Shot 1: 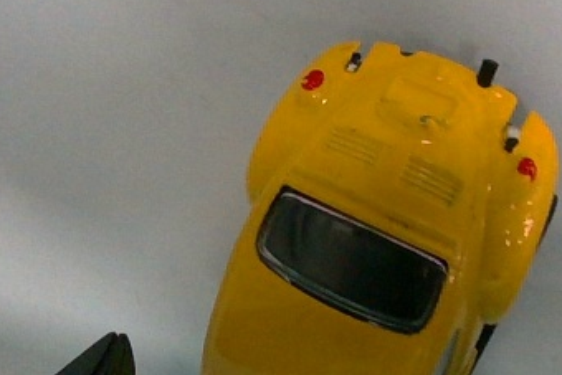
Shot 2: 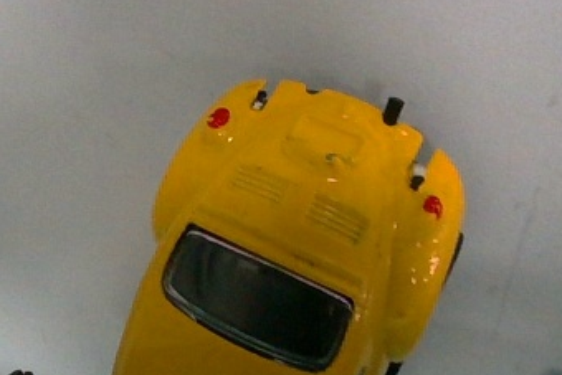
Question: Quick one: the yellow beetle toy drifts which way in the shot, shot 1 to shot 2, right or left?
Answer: left

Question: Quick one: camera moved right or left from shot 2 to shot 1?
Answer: left

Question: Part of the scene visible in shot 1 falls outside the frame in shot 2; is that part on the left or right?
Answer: left

